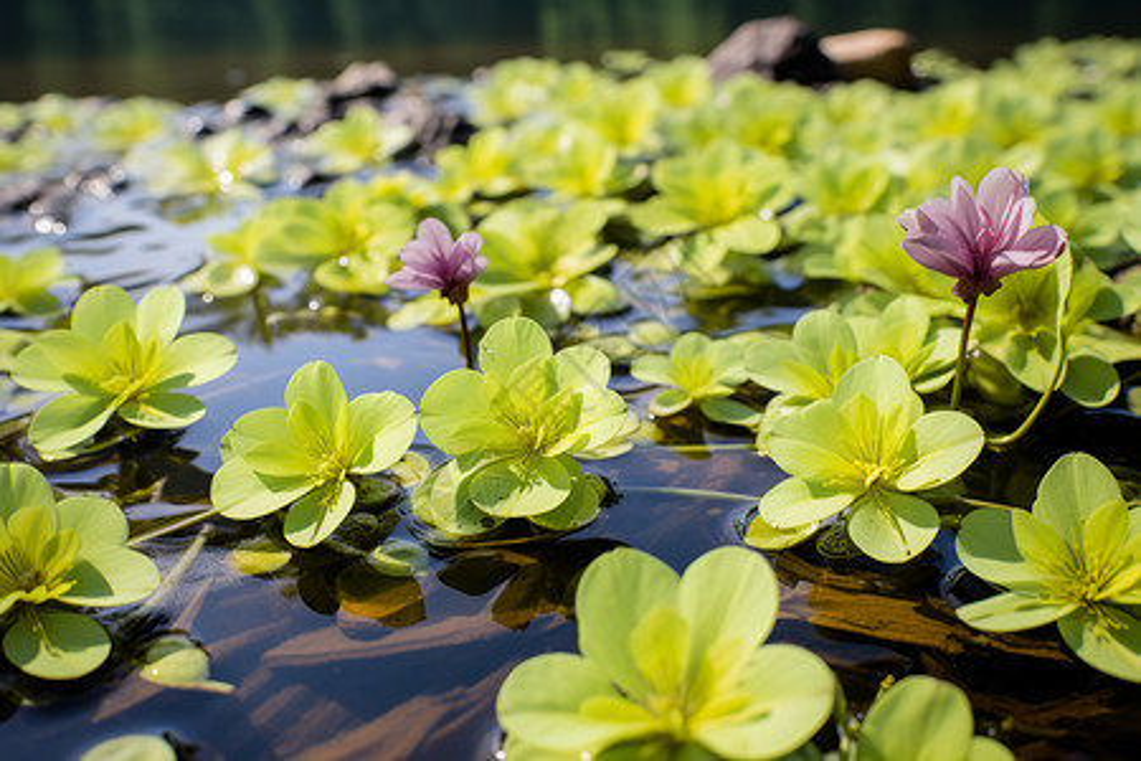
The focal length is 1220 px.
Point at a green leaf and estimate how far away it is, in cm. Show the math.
Location: (619, 612)
Opposite edges: (607, 678), (632, 551)
Size in the image = √((632 − 607)² + (678 − 551)²) = 129 px
Real size ≈ 3.1 cm
Depth = focal length × real size ÷ size in the image = 1220 × 3.1 ÷ 129 = 29.3 cm
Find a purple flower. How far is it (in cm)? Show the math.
Location: (979, 234)
Opposite edges: (903, 242), (1061, 229)
Size in the image = √((1061 − 903)² + (242 − 229)²) = 159 px
Real size ≈ 4.4 cm
Depth = focal length × real size ÷ size in the image = 1220 × 4.4 ÷ 159 = 33.8 cm
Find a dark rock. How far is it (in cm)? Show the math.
Location: (774, 52)
Opposite edges: (716, 49), (835, 64)
Size in the image = √((835 − 716)² + (64 − 49)²) = 120 px
Real size ≈ 11.4 cm
Depth = focal length × real size ÷ size in the image = 1220 × 11.4 ÷ 120 = 115.9 cm
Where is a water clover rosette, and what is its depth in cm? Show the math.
Location: (117, 369)
Opposite edges: (26, 386), (221, 336)
Size in the image = √((221 − 26)² + (386 − 336)²) = 201 px
Real size ≈ 6.8 cm
Depth = focal length × real size ÷ size in the image = 1220 × 6.8 ÷ 201 = 41.3 cm
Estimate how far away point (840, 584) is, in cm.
34.6
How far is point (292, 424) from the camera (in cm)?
36.3
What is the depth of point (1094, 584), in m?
0.31
